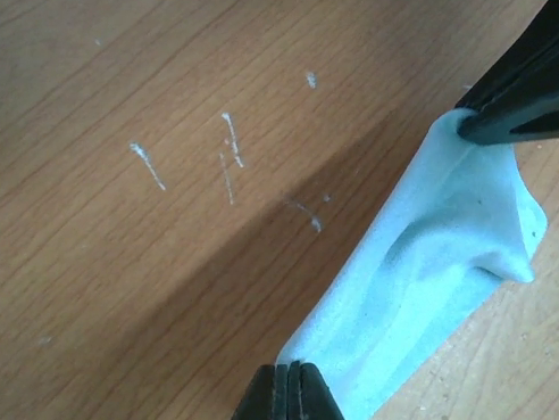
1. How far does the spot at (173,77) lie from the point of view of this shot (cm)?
~15.7 centimeters
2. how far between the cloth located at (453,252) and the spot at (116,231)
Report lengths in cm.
~11.1 centimeters
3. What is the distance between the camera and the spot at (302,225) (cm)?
~15.3 centimeters
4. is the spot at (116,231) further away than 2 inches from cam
yes
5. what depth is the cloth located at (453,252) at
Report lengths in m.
~0.149 meters
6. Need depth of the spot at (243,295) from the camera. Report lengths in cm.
~14.4 centimeters
